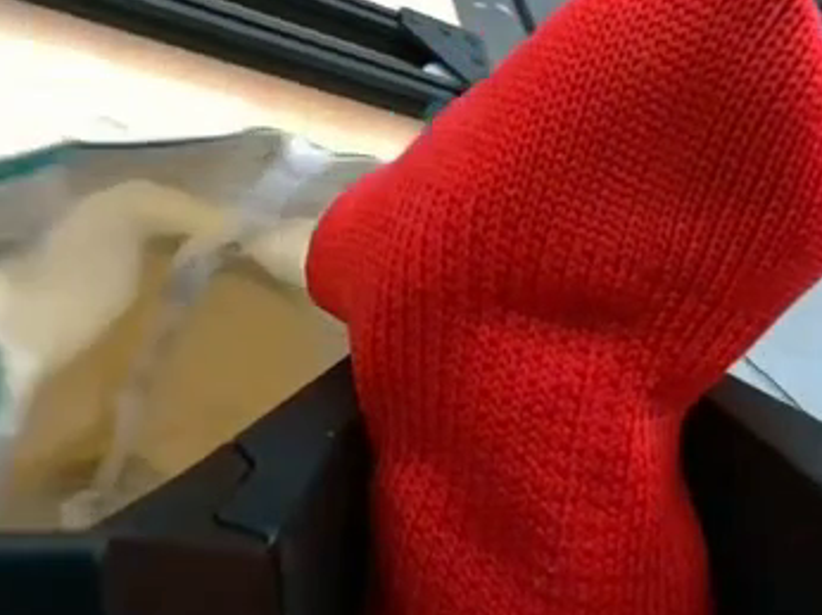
Against the red glove near [566, 260], in depth from the camera, the bag near [70, 248] is farther.
For the bag near [70, 248] to line up with the gripper, a person would need to move it in this view to the right.
If the robot picked up the bag near [70, 248], it would carry it to the red glove near [566, 260] by moving it to the right in the frame.
